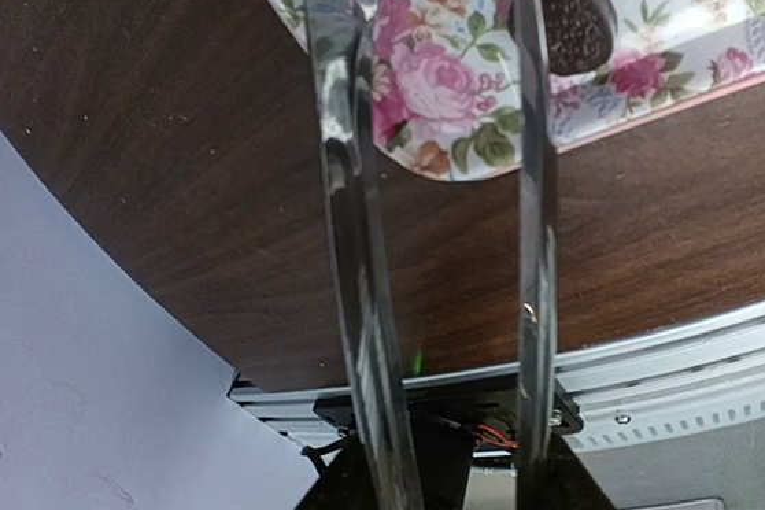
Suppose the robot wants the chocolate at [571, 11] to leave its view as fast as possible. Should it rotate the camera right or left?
Left
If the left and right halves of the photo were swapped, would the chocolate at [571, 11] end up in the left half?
Yes
